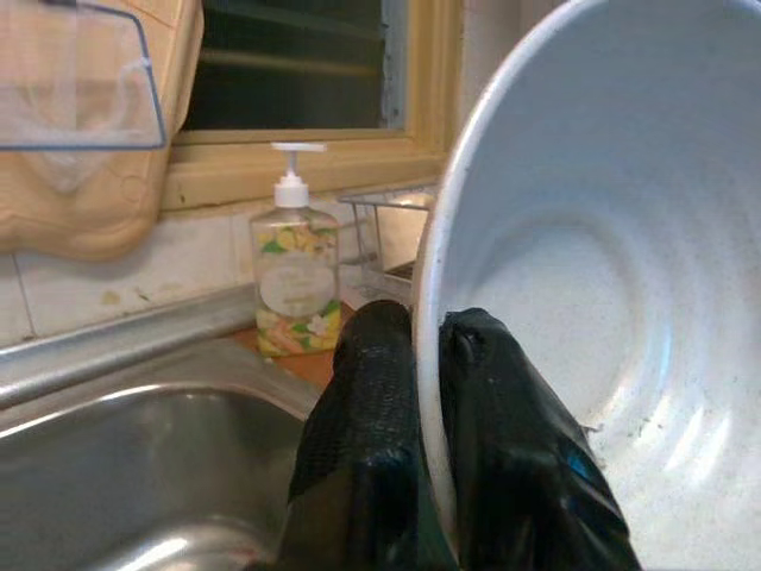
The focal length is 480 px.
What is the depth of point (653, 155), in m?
0.132
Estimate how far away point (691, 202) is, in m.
0.141
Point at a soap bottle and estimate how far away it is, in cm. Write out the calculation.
Location: (294, 237)
Edge pixels: (293, 143), (296, 353)
Apparent size = sqrt((296 - 293)^2 + (353 - 143)^2) = 210 px
Real size ≈ 18.2 cm
Distance = focal length * real size / apparent size = 480 * 18.2 / 210 = 41.6 cm
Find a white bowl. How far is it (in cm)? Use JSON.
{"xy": [596, 219], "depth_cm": 13.8}
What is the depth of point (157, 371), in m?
0.391
